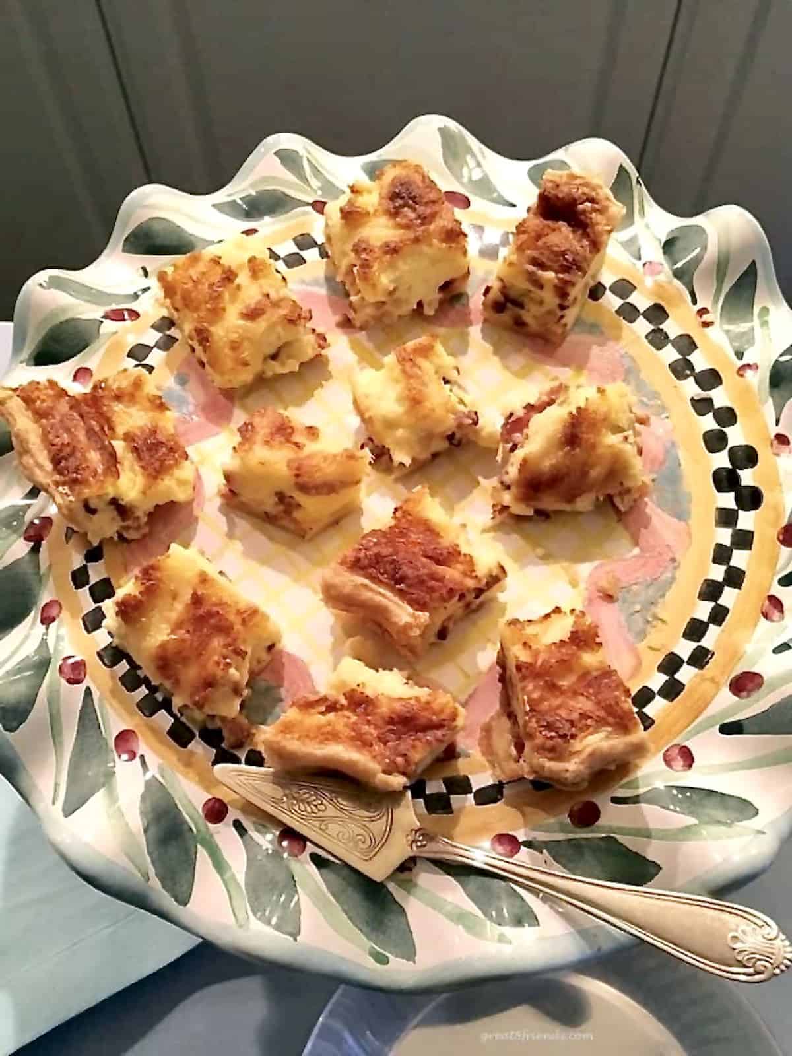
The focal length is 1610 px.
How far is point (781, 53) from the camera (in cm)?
67.0
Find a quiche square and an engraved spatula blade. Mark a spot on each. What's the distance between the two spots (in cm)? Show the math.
Quiche square: pixel (364, 728), depth: about 46.1 cm
Engraved spatula blade: pixel (332, 813), depth: about 45.7 cm
Difference across the image: about 2.5 cm
Depth difference = 46.1 - 45.7 = 0.4 cm
Distance = sqrt(difference across the image^2 + depth difference^2) = sqrt(2.5^2 + 0.4^2) = 2.5 cm
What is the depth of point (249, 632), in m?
0.480
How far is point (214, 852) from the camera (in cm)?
45.5
